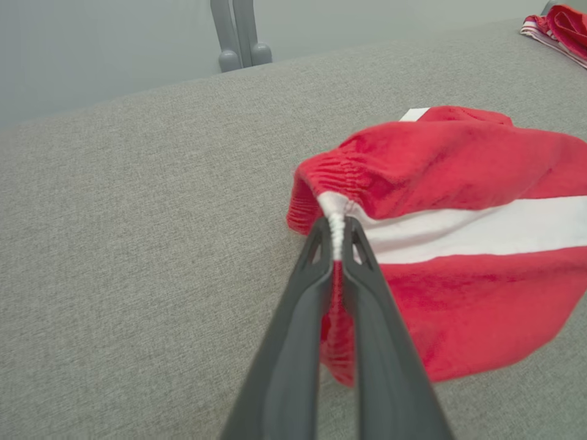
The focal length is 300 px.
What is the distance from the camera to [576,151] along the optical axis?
18.9 centimetres

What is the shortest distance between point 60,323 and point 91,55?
53.2cm

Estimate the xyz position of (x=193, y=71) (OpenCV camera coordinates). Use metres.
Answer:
(-0.203, -0.304, 0.619)

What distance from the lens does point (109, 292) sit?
20.2 centimetres

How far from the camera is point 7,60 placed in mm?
495

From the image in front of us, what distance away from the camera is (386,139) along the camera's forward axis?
0.421ft

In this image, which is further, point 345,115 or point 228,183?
point 345,115

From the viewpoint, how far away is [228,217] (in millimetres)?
226

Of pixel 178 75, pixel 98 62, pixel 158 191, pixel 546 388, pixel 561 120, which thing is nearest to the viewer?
pixel 546 388

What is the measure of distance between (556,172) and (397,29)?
2.230ft

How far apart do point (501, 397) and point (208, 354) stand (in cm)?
17.4

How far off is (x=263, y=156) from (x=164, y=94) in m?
0.148

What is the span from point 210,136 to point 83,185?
10.6 centimetres

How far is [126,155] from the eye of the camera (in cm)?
26.7

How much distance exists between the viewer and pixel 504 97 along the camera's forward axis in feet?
0.968

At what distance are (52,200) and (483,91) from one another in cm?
41.9

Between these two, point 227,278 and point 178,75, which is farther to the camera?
point 178,75

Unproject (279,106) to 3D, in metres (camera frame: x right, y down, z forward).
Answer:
(-0.014, -0.114, 0.297)

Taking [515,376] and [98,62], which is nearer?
[515,376]

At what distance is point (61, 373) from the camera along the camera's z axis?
18.0cm

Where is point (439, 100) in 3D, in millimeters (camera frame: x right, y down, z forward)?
(153, -126, 293)

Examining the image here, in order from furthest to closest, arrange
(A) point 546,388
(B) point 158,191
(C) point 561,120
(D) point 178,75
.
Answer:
(D) point 178,75 → (C) point 561,120 → (B) point 158,191 → (A) point 546,388

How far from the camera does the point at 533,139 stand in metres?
0.166
